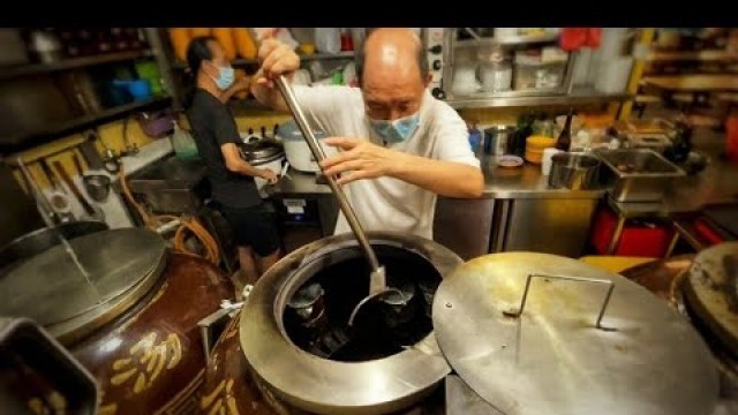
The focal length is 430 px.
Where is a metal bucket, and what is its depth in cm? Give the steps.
Location: (574, 171)
Endpoints: (551, 172), (599, 170)
Apparent size = √((599 - 551)² + (172 - 170)²) = 48 px
True size ≈ 20.4 cm
Depth = focal length × true size / apparent size = 430 × 20.4 / 48 = 182.8 cm
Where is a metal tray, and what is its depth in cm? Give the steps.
Location: (637, 174)
Endpoints: (603, 170), (685, 175)
Apparent size = √((685 - 603)² + (175 - 170)²) = 82 px
True size ≈ 34.0 cm
Depth = focal length × true size / apparent size = 430 × 34.0 / 82 = 178.3 cm
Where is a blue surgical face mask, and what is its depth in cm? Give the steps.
Location: (396, 128)
Endpoints: (375, 130), (419, 123)
Apparent size = √((419 - 375)² + (130 - 123)²) = 45 px
True size ≈ 12.6 cm
Depth = focal length × true size / apparent size = 430 × 12.6 / 45 = 120.4 cm
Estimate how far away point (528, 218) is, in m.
1.944
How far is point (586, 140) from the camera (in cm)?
205.6
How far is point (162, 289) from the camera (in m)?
1.029
